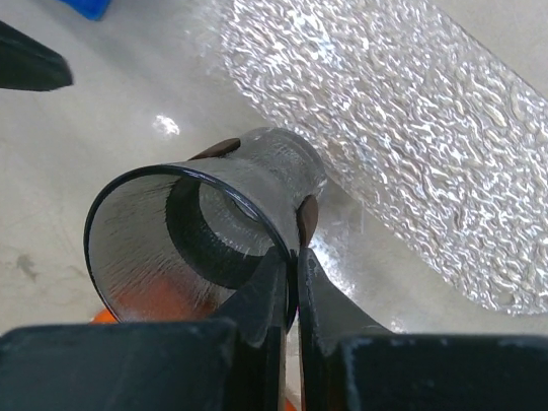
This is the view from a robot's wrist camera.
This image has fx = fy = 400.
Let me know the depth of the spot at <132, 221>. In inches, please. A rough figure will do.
7 in
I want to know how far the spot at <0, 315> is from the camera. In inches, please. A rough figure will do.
14 in
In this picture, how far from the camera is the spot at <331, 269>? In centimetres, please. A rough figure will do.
27 cm
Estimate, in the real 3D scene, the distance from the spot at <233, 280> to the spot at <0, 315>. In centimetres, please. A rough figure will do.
26 cm
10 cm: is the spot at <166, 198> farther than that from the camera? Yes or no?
yes
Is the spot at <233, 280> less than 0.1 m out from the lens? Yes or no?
no
